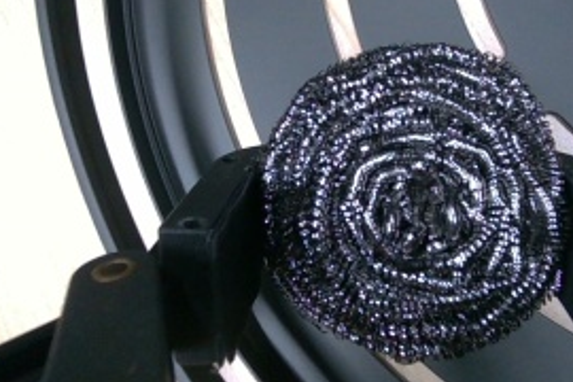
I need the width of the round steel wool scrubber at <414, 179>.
About 0.046 m.

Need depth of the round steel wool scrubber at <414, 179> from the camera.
About 0.066 m.

